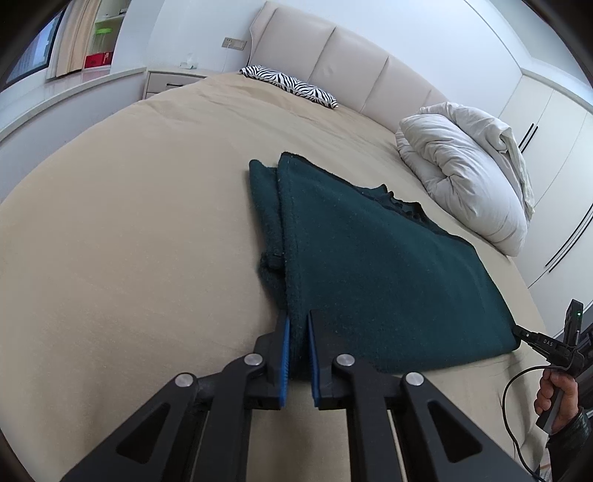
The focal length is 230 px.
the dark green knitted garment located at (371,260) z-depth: 19.1 cm
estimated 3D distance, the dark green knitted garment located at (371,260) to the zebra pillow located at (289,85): 122.3 cm
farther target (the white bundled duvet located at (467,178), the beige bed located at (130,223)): The white bundled duvet
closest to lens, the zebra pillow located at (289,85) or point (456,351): Point (456,351)
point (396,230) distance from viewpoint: 25.4 cm
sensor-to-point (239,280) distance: 14.1 cm
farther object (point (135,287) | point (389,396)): Point (135,287)
